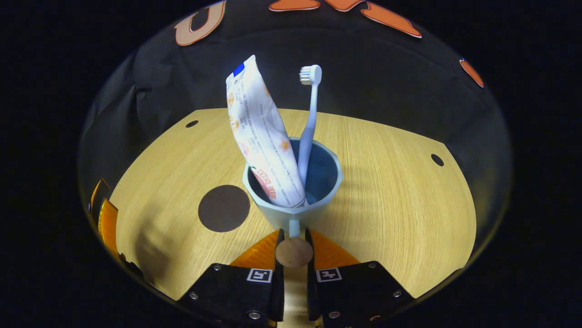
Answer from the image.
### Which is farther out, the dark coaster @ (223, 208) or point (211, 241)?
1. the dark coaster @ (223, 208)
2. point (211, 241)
1.

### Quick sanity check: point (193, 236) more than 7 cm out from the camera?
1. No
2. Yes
2.

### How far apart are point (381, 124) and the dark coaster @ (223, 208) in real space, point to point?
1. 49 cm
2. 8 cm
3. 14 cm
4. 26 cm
1.

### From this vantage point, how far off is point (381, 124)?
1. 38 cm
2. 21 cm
1.

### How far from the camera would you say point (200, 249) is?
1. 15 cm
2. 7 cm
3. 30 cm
1.

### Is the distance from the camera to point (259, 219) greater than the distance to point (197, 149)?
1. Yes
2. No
2.

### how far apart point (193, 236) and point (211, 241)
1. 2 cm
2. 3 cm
2.

